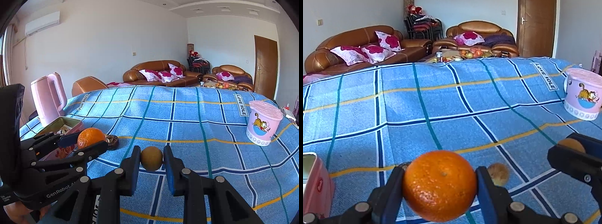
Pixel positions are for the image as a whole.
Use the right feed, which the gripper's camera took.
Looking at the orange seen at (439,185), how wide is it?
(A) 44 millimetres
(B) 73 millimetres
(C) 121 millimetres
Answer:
A
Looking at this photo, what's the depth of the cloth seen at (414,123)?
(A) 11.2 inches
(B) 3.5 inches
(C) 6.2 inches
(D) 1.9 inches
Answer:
A
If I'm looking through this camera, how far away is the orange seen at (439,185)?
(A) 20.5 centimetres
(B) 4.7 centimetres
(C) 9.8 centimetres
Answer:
C
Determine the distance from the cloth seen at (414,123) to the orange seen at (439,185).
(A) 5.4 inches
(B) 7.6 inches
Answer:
B
